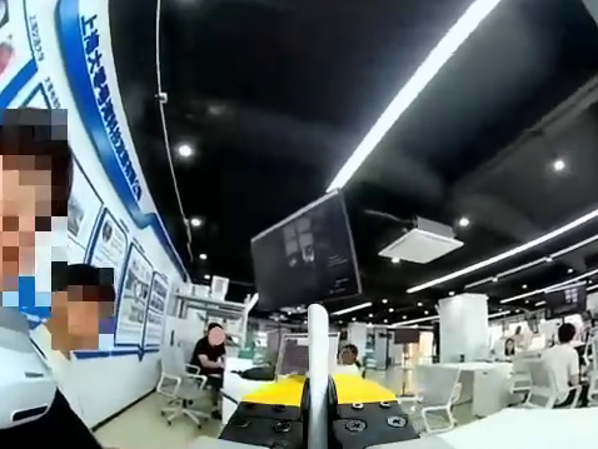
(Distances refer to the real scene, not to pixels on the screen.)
> Measure the spot at (357, 319) to the spot at (444, 158), straight line.
Approximately 3.96 metres.
> I wonder if the spot at (354, 40) is further away from the camera than the spot at (131, 223).
No.
> The spot at (483, 378) and the spot at (380, 60): distance?
Approximately 3.77 metres.
> what is distance of the spot at (380, 60) to the camera
Approximately 1.64 metres.
